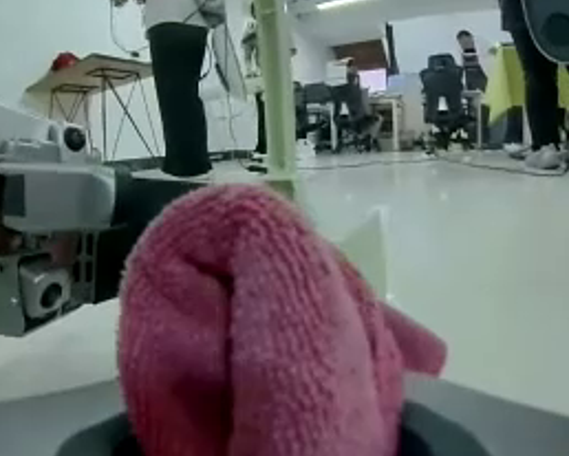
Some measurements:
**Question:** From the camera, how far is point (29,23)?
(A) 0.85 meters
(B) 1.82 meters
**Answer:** (B)

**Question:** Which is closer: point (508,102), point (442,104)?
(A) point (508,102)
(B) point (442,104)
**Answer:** (A)

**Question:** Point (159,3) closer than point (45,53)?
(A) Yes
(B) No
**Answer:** (A)

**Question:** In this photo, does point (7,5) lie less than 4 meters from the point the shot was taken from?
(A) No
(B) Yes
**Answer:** (B)

